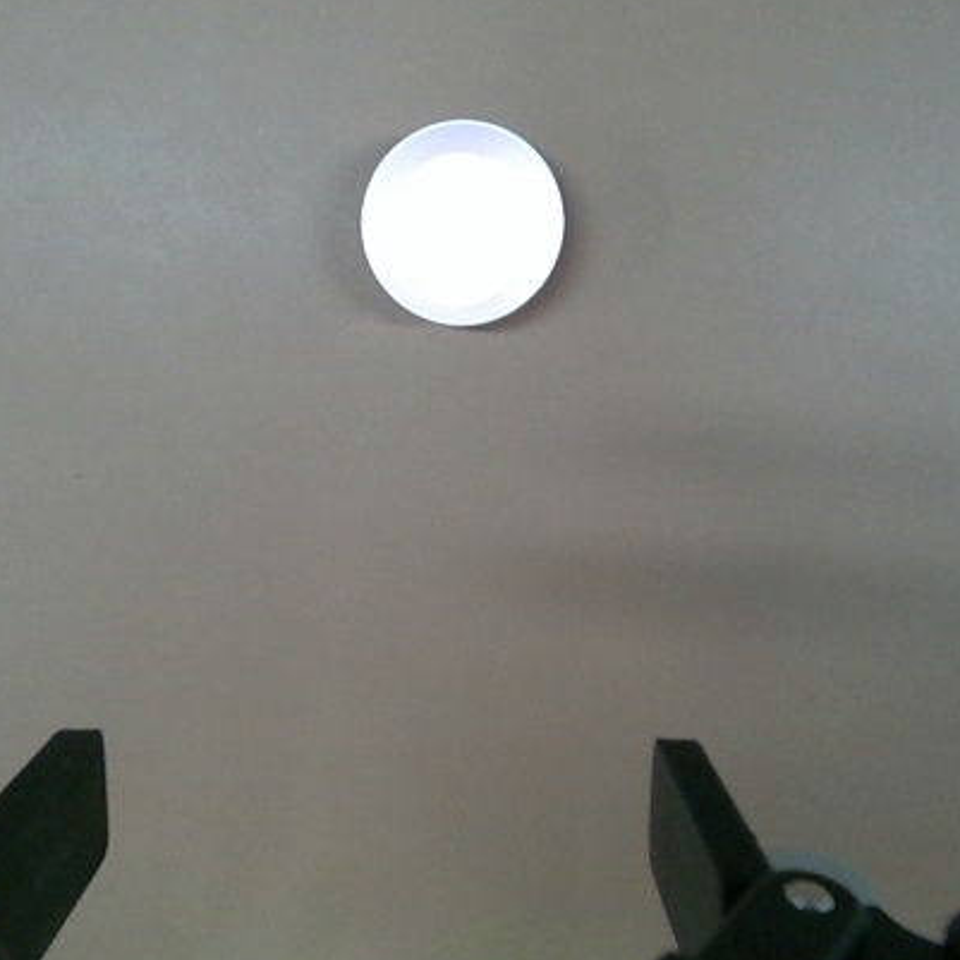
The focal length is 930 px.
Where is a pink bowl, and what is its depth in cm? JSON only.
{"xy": [465, 219], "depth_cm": 59.1}
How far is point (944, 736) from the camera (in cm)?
62.9
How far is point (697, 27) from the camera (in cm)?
57.5
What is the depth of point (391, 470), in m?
0.618
